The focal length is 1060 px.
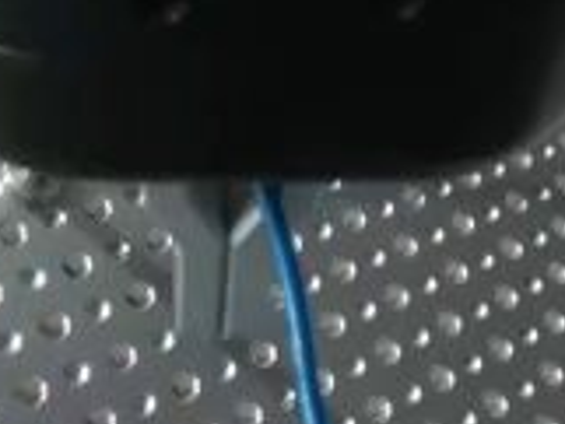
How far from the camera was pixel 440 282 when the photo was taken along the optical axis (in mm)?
354

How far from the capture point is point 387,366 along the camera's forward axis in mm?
327

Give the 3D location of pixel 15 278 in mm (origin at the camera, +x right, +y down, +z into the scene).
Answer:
(-70, 18, 276)

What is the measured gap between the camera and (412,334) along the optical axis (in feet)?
1.110

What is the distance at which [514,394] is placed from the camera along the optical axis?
34.8cm

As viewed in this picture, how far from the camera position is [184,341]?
294mm

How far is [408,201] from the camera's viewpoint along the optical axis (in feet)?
1.202

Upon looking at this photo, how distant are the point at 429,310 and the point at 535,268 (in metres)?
0.053

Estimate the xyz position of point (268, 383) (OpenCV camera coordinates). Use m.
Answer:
(-0.004, 0.049, 0.303)

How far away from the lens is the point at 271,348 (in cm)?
31.0

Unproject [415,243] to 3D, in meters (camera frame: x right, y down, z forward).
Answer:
(0.043, 0.010, 0.357)

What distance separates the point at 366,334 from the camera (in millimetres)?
329

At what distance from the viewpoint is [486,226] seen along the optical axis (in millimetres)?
377
